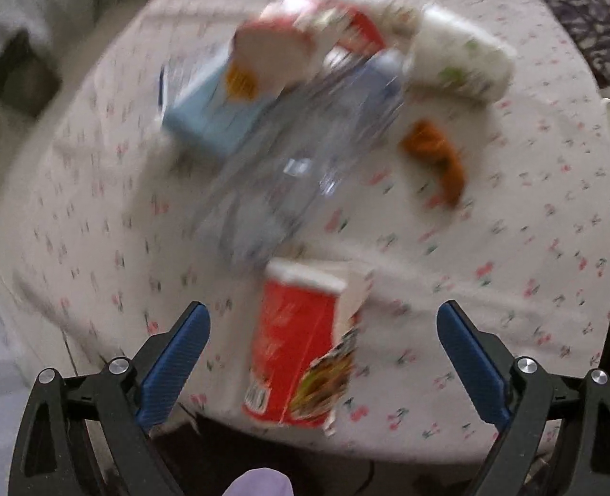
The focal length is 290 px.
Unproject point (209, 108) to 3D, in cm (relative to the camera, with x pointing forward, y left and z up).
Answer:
(15.0, 5.7, 7.9)

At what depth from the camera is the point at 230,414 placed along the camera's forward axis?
17.2 cm

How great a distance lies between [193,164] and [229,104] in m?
0.064

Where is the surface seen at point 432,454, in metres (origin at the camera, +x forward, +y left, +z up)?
(0.154, -0.084, -0.147)

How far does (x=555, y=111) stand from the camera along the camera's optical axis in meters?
0.183

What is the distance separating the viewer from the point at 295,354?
13.5cm

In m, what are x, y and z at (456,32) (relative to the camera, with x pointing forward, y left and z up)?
(0.150, -0.109, 0.156)

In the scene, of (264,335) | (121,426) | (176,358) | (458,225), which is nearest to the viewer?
(121,426)

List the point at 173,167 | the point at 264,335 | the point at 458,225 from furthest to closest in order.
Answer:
the point at 173,167 > the point at 458,225 > the point at 264,335

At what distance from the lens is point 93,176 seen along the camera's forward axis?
212mm

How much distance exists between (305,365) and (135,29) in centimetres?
40.5

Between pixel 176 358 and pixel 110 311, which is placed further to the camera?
pixel 110 311

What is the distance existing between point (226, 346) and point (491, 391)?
0.157 meters

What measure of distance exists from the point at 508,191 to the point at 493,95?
0.253ft

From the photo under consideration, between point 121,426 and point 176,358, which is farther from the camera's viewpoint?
point 176,358

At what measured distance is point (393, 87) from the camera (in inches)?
6.61

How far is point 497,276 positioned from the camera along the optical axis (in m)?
0.171

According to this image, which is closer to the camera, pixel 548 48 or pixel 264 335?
pixel 264 335

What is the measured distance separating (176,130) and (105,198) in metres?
0.113

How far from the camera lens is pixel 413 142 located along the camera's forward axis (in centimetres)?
18.1

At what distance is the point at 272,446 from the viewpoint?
0.167m

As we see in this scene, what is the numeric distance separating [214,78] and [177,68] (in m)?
0.093

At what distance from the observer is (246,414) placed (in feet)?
0.562
